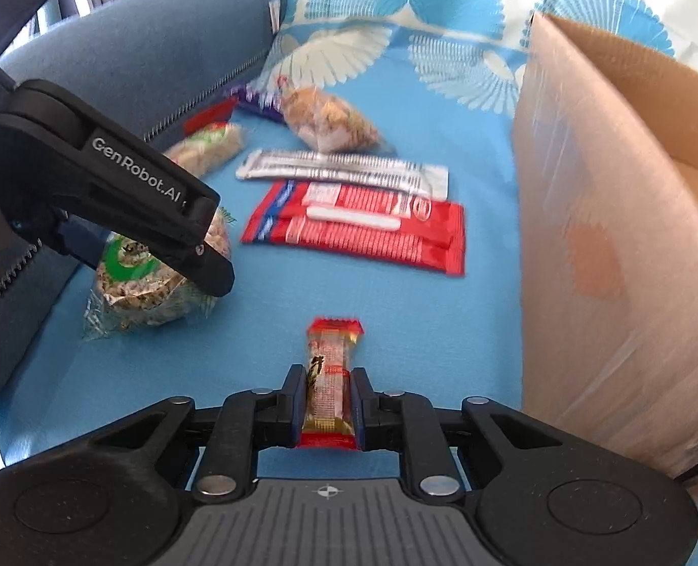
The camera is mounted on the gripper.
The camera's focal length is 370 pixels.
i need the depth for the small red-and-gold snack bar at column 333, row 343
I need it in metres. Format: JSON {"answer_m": 0.160}
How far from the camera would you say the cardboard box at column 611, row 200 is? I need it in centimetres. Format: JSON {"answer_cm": 10.0}
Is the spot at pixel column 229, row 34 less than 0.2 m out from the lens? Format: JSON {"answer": false}
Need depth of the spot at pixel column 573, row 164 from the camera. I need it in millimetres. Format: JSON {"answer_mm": 142}
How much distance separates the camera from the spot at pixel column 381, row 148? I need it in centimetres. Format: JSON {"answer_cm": 30.8}
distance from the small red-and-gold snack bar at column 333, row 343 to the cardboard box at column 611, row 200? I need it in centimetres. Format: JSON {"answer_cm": 12.2}
